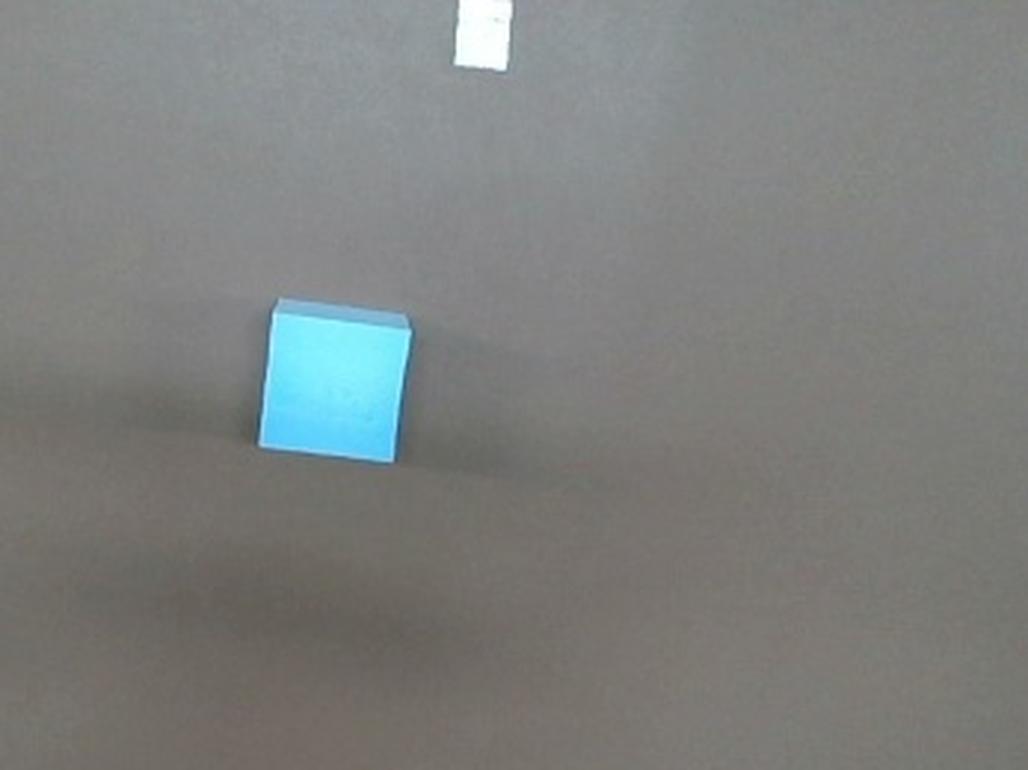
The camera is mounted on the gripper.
How wide is the blue block, for grasping purposes?

Roughly 2.4 inches.

How far from the small white tag at x=484, y=22 is the blue block at x=339, y=356?

Roughly 6.5 inches.

